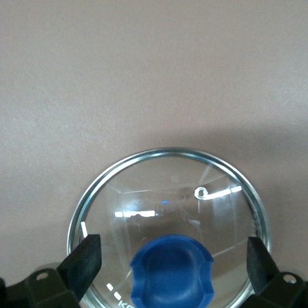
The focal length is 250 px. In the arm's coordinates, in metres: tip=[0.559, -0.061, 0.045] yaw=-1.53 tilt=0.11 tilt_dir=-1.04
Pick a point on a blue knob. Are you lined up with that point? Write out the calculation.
Blue knob: at (172, 273)
Where the gripper would land: (174, 246)
Gap right in the image ~ -0.002 m
Gap up in the image ~ -0.019 m
Image right, in the arm's axes = (cos(yaw), sin(yaw)) = (cos(-1.53), sin(-1.53)) = (0.041, -0.999)
Image up, in the arm's axes = (-sin(yaw), cos(yaw)) = (0.999, 0.041)
Move = gap right * image right + gap up * image up = -0.002 * (0.041, -0.999) + (-0.019) * (0.999, 0.041) = (-0.019, 0.001) m
Goal = tip + move = (0.559, -0.061) + (-0.019, 0.001) = (0.540, -0.060) m
Distance to move = sqrt((-0.019)**2 + 0.001**2) = 0.019 m
Lined up (within 0.02 m)? 0.019 < 0.02, so yes
